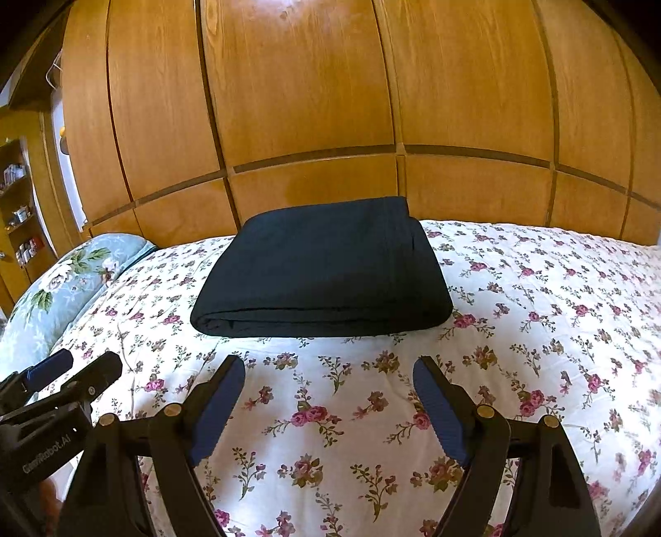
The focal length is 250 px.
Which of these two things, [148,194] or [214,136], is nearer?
[214,136]

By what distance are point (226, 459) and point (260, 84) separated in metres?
0.592

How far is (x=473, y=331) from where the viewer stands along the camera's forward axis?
0.233 meters

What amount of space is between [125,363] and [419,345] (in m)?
0.369

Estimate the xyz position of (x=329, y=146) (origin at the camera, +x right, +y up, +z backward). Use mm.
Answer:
(-1, 274, -445)

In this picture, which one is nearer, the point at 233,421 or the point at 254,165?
the point at 233,421

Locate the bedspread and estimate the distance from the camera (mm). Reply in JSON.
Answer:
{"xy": [537, 329], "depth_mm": 210}

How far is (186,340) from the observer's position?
279 mm

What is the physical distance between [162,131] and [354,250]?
1.926 ft

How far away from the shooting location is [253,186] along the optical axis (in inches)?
20.21

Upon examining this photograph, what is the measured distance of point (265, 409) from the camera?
19.7 cm

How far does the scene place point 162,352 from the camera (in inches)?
10.38

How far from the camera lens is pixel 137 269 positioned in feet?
1.620

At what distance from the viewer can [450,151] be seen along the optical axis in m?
0.401

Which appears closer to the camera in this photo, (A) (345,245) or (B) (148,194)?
(A) (345,245)

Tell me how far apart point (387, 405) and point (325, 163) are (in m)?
0.443

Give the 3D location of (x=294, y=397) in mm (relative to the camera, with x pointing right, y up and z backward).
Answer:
(-31, -98, -205)

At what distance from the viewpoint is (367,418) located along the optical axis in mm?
181
